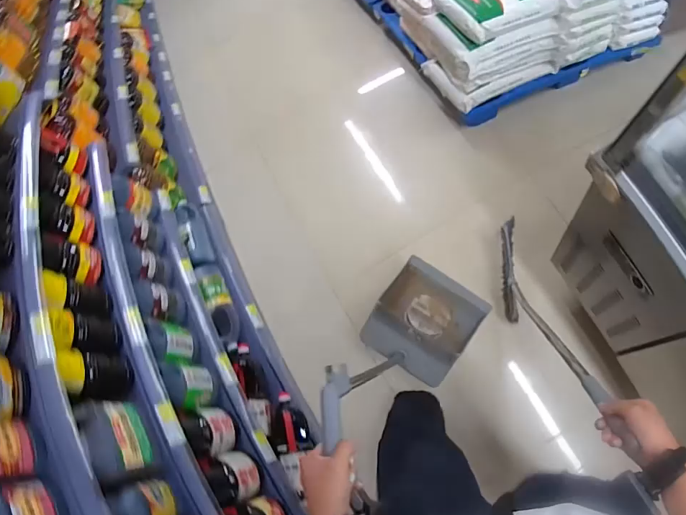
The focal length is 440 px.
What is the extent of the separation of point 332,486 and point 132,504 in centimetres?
41.4

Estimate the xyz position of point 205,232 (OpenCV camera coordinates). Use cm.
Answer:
(-49.7, -9.8, 153.6)

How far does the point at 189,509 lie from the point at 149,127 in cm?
147.7

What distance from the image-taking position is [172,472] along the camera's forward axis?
2.395 feet

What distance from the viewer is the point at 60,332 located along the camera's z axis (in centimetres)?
69.5

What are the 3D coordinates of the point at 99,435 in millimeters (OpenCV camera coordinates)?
(-441, 272, 637)

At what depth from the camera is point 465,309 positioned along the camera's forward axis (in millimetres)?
1195

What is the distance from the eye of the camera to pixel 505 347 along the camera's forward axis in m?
1.34

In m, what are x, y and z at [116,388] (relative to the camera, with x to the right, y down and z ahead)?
(-0.456, 0.225, 0.755)

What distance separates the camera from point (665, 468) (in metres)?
0.34

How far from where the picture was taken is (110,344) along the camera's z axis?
810 millimetres

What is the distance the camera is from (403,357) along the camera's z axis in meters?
1.14

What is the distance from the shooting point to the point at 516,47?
130.1 centimetres

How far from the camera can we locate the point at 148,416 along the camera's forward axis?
77.5cm
